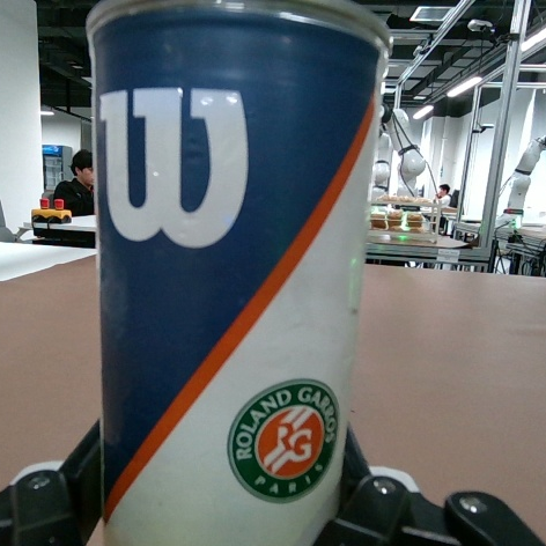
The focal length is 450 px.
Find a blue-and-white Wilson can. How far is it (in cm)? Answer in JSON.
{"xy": [237, 104], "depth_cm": 8.3}
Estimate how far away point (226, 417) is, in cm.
9.6
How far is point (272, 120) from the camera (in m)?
0.084
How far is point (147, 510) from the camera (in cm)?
10.4
